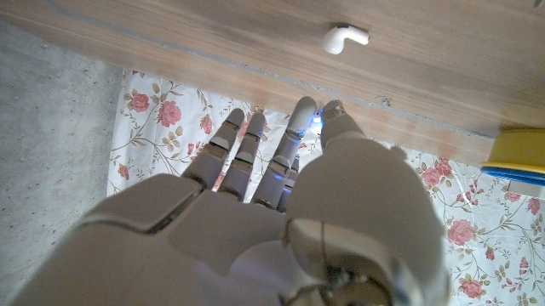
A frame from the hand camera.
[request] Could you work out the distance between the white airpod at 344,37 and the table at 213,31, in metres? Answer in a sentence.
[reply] Taking depth into account, the white airpod at 344,37 and the table at 213,31 are 0.129 m apart.
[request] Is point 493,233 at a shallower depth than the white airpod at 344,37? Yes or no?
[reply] No.
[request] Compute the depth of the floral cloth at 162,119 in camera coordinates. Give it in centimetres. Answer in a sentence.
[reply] Looking through the camera, the floral cloth at 162,119 is about 51.3 cm away.
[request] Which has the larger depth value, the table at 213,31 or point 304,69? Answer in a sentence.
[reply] Looking at the table at 213,31 and point 304,69, the one further back is point 304,69.
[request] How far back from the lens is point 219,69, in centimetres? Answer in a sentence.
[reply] Point 219,69 lies at roughly 30.0 cm from the camera.
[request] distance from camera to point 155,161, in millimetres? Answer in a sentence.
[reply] The estimated depth of point 155,161 from the camera is 528 mm.
